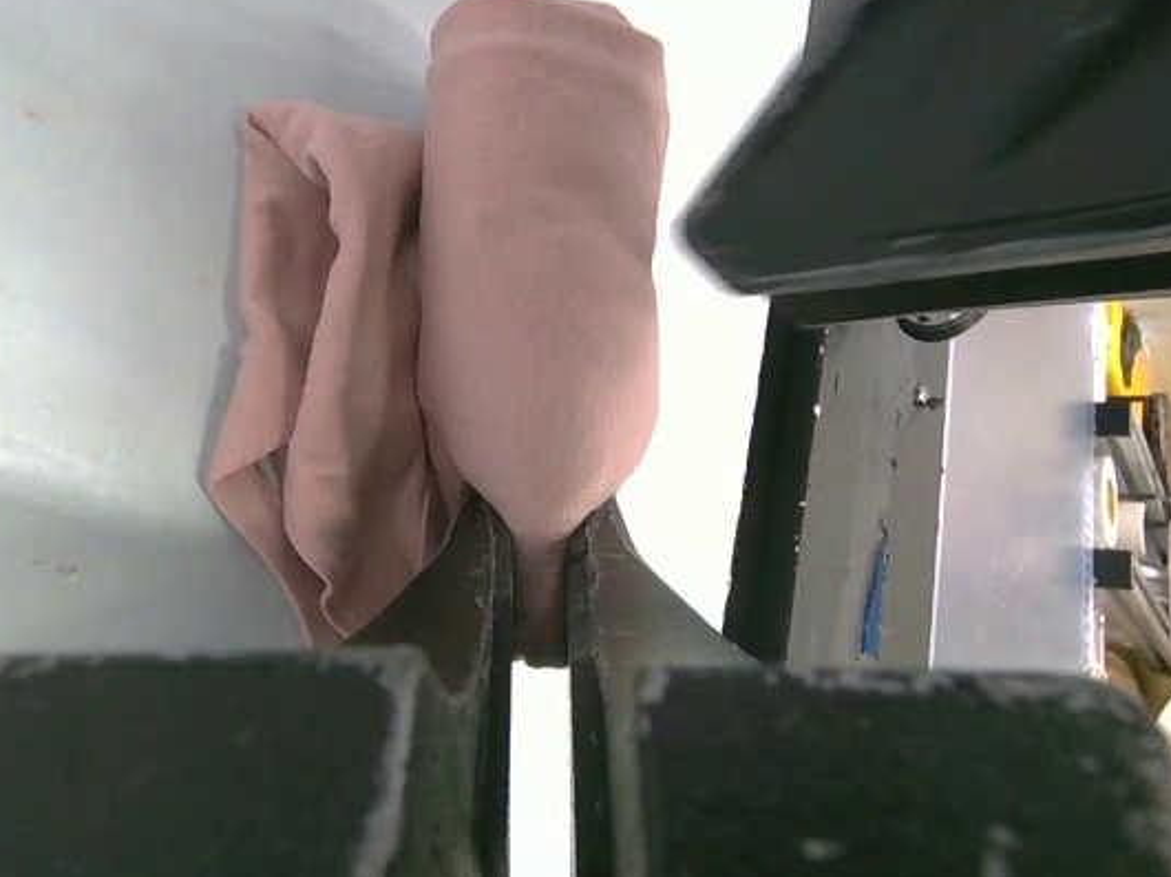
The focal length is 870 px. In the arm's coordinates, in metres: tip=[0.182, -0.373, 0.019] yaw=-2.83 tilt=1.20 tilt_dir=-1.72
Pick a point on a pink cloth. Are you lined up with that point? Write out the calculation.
Pink cloth: pixel (449, 312)
Where the gripper would land, going straight down: (477, 504)
Error right in the picture ~ -0.032 m
Error up in the picture ~ 0.027 m
Picture right, in the arm's axes = (cos(yaw), sin(yaw)) = (cos(-2.83), sin(-2.83)) = (-0.952, -0.307)
Picture up, in the arm's axes = (-sin(yaw), cos(yaw)) = (0.307, -0.952)
Move = error right * picture right + error up * picture up = -0.032 * (-0.952, -0.307) + 0.027 * (0.307, -0.952) = (0.039, -0.016) m
Target = tip + move = (0.182, -0.373) + (0.039, -0.016) = (0.221, -0.389) m
Length of the move = sqrt(0.039**2 + (-0.016)**2) = 0.042 m
Lined up (within 0.02 m)? 0.042 >= 0.02, so no
